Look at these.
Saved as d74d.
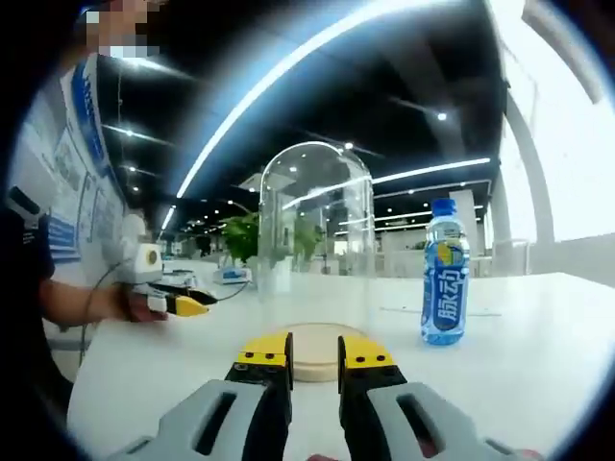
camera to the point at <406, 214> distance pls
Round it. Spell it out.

Four hundred seventy-two centimetres.

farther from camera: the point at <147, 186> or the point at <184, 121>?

The point at <147, 186>.

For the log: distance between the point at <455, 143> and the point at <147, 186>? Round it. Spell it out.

Six hundred seventy-nine centimetres.

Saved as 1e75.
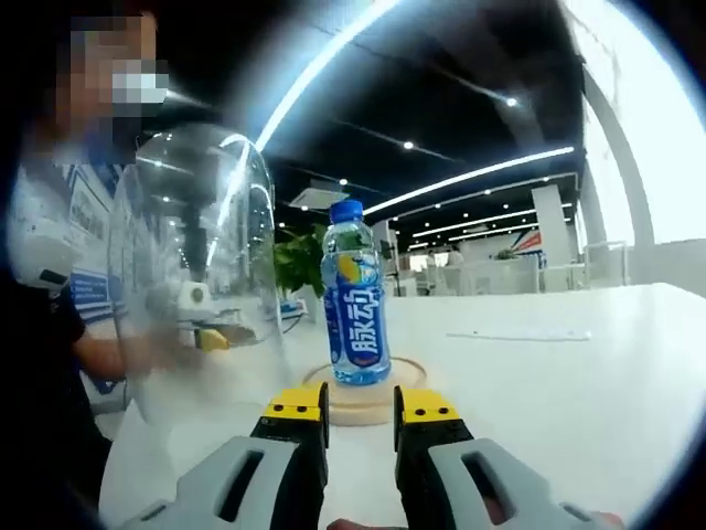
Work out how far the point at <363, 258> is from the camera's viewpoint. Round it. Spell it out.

Twenty-four centimetres.

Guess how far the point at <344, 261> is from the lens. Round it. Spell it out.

Twenty-four centimetres.

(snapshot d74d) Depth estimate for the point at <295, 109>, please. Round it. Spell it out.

Two hundred forty-two centimetres.

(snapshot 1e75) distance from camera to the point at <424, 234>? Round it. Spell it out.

Five hundred eighteen centimetres.

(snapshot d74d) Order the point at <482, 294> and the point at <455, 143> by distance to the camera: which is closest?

The point at <482, 294>.

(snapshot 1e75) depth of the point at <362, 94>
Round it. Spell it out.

Two hundred four centimetres.

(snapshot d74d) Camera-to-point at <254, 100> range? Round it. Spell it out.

One hundred ninety-two centimetres.

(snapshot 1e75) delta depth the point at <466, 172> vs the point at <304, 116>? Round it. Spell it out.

One hundred twenty-two centimetres.

